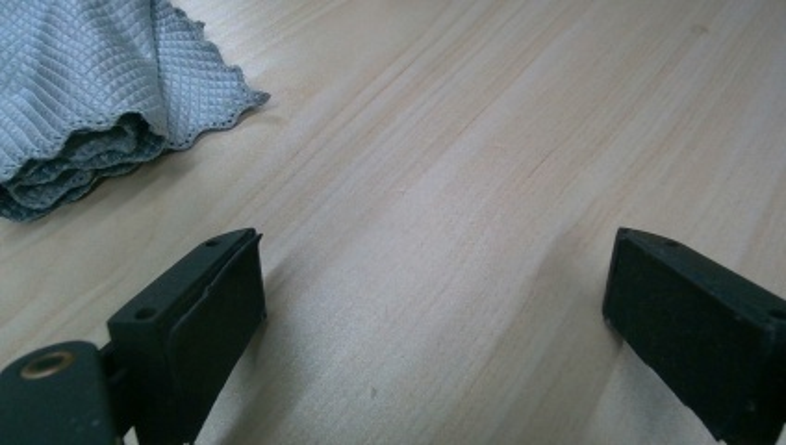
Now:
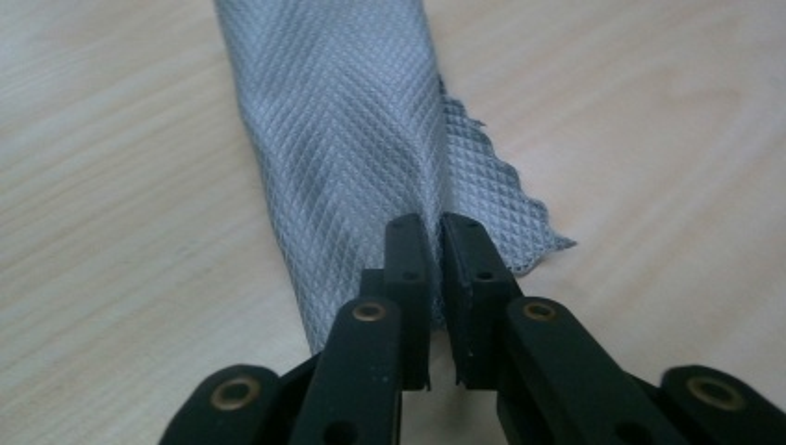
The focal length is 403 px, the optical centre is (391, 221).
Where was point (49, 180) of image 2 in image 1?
out of view
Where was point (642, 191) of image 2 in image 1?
[386, 66]
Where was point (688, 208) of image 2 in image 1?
[424, 72]
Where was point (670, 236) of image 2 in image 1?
[409, 93]
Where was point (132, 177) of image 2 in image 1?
out of view
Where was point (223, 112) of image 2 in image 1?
out of view
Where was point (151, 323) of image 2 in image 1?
out of view
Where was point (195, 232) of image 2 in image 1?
out of view
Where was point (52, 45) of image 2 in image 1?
out of view
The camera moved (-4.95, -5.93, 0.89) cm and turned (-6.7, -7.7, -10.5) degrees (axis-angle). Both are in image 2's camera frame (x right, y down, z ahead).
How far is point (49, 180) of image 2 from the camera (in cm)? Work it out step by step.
Match in image 1: out of view, so can't triangulate
Depth: about 13.3 cm
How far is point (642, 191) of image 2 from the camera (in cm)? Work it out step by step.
Match in image 1: (386, 66)
Lens distortion: small
Corrected for the turn = (386, 66) rotated by (6.7, 7.7, 10.5) degrees = (476, 14)
Parallax in y = 14 - 191 = -177 px
Pixels from centre = 14 - 221 = -207 px
Depth = (focal length * move down - pixels from centre * move ahead) / parallax = (403 * (-5.93) - (-207) * 0.89) / (-177) = (-2389.79 - (-184.23)) / (-177) = -2205.56 / (-177) = 12.5 cm
